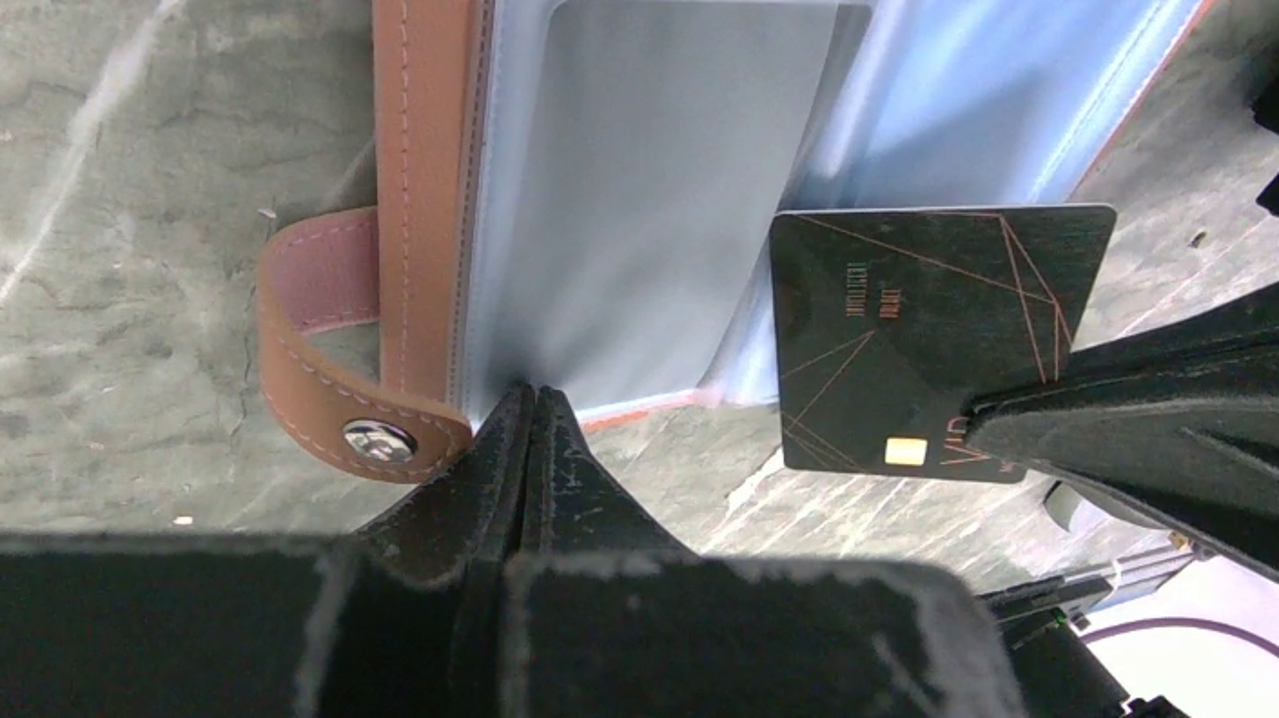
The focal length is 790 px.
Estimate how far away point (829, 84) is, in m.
0.125
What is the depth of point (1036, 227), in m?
0.133
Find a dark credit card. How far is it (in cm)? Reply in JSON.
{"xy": [931, 300], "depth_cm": 14.6}
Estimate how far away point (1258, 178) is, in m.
0.229
